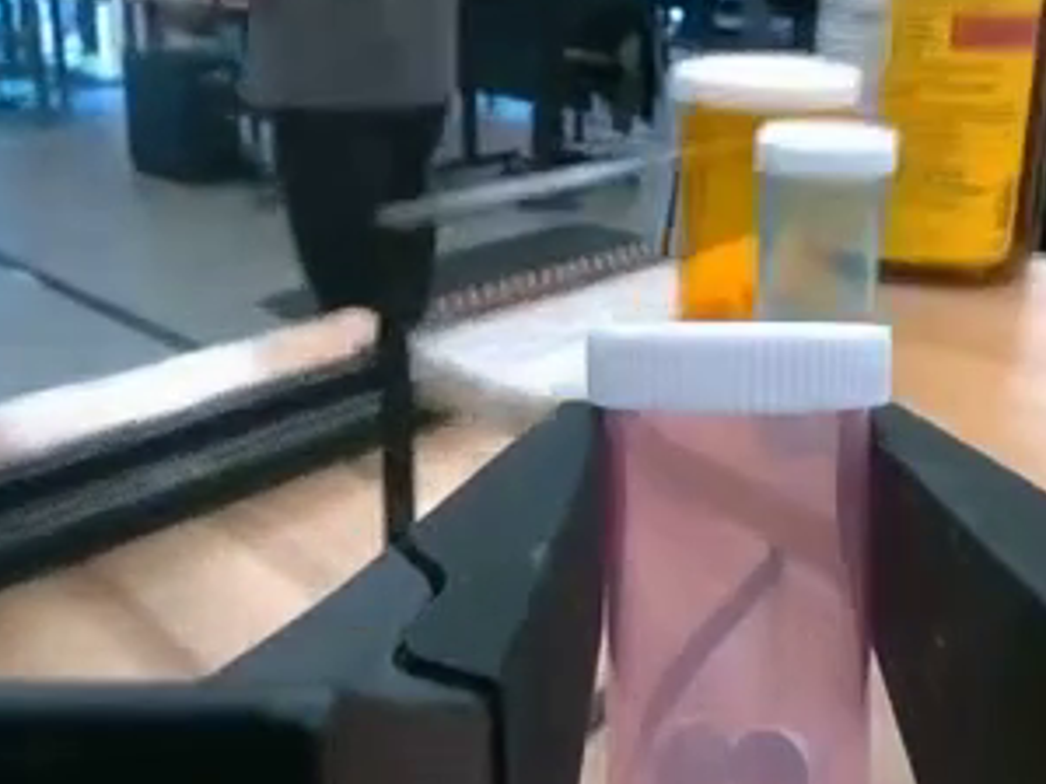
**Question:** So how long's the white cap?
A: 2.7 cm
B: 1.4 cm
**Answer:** A

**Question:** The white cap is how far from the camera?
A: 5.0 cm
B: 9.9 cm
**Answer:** B

